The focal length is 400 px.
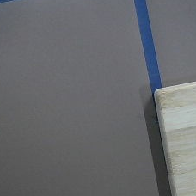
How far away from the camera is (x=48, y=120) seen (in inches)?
13.78

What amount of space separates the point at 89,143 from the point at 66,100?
0.043 metres

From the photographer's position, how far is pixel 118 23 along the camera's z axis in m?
0.347

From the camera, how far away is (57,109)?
1.147 ft

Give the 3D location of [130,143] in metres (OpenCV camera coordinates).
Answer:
(0.028, 0.040, 0.350)

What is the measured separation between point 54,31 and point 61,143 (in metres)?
0.097

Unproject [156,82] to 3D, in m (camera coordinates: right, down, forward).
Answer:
(0.051, -0.013, 0.348)

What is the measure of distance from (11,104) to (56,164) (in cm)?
6.6

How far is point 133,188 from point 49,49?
143mm

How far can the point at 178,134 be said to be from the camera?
0.336 metres

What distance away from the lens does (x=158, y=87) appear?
1.142 ft

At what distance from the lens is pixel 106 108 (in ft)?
1.146

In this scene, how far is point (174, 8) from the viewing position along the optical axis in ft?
1.135

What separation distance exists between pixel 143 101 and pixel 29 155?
11.0 centimetres

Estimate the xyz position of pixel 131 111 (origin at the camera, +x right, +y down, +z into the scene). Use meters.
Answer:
(0.029, 0.012, 0.349)

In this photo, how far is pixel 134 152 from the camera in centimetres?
35.0

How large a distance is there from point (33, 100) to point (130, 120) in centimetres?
8.7

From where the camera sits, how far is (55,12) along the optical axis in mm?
347
